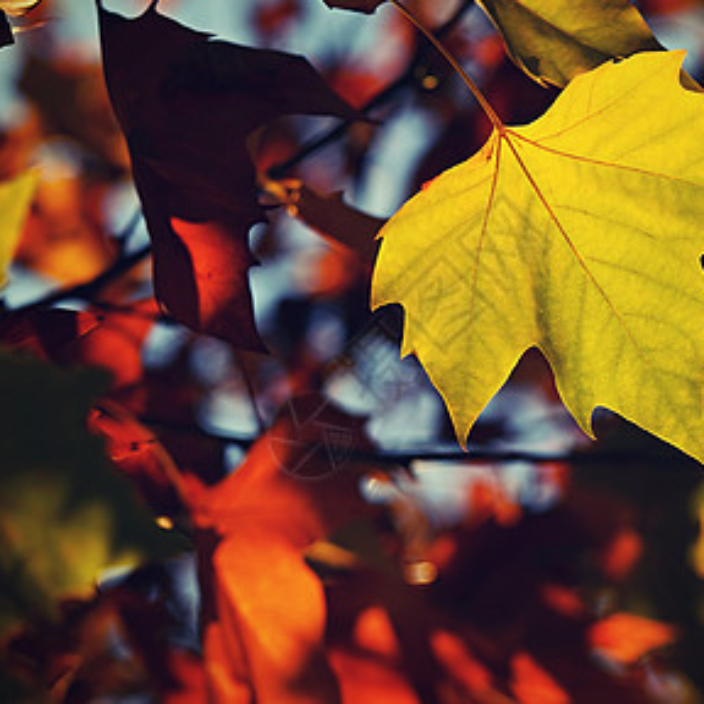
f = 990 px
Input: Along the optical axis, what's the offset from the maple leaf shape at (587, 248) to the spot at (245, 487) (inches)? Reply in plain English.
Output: Looks like 3.1 inches.
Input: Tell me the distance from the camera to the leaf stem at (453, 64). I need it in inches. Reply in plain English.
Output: Depth: 12.4 inches.
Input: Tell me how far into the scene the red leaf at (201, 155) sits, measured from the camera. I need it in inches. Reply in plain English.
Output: I'd say 13.4 inches.
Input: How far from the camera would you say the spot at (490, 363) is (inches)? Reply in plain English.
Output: About 12.8 inches from the camera.
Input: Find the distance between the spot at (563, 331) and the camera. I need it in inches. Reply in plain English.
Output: I'd estimate 13.0 inches.
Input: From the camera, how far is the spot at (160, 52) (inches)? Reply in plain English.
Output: I'd estimate 13.3 inches.
